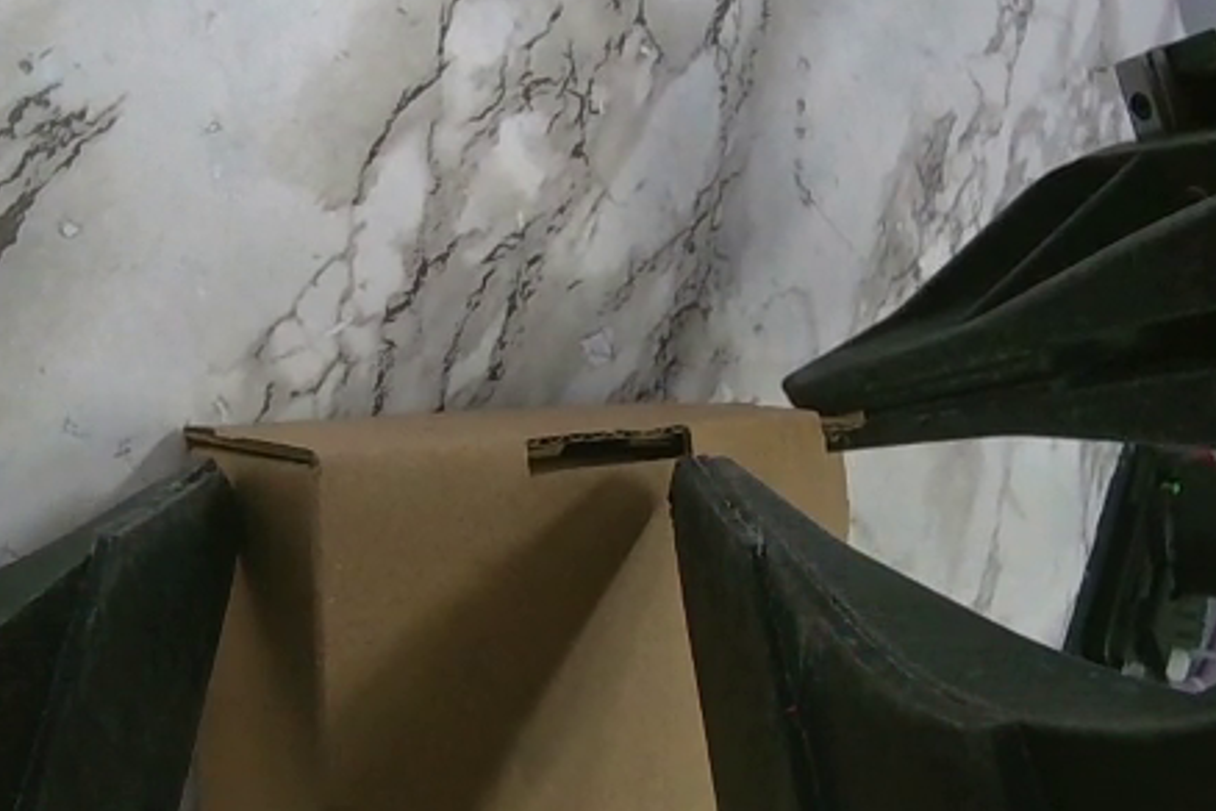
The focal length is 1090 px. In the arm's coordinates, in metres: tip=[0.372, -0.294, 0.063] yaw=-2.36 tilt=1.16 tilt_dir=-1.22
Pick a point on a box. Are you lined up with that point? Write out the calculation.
Box: pixel (456, 784)
Going straight down, the gripper lands at: (454, 483)
Error right in the image ≈ -0.004 m
Error up in the image ≈ -0.038 m
Image right, in the arm's axes = (cos(yaw), sin(yaw)) = (cos(-2.36), sin(-2.36)) = (-0.710, -0.704)
Image up, in the arm's axes = (-sin(yaw), cos(yaw)) = (0.704, -0.710)
Move = error right × image right + error up × image up = -0.004 × (-0.710, -0.704) + (-0.038) × (0.704, -0.710) = (-0.024, 0.030) m
Goal = tip + move = (0.372, -0.294) + (-0.024, 0.030) = (0.348, -0.264) m
Distance to move = √((-0.024)² + 0.030²) = 0.038 m
Lined up (within 0.02 m)? 0.038 ≥ 0.02, so no
